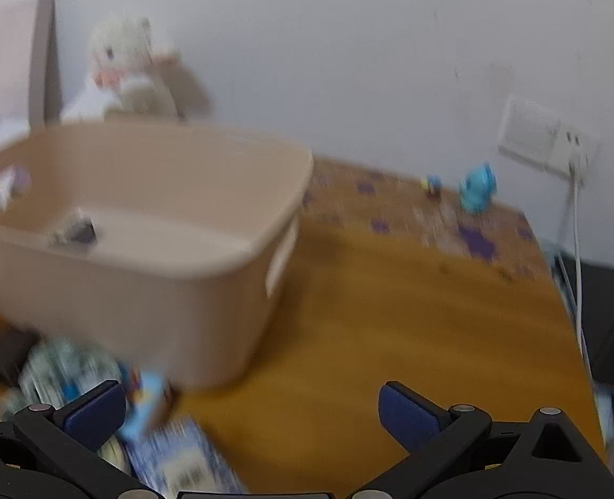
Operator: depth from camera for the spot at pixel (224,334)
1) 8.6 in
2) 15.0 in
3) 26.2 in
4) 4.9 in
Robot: 1
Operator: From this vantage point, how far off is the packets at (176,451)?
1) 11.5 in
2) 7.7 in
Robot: 2
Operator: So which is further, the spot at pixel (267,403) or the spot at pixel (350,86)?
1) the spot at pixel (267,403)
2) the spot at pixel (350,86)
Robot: 2
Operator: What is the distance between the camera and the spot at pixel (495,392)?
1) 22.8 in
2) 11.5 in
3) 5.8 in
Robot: 2
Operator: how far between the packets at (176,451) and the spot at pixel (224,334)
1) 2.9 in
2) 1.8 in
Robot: 1
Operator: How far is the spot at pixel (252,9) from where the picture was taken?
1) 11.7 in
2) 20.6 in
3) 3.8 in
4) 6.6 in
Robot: 2
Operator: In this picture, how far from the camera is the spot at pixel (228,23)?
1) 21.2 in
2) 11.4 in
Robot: 1
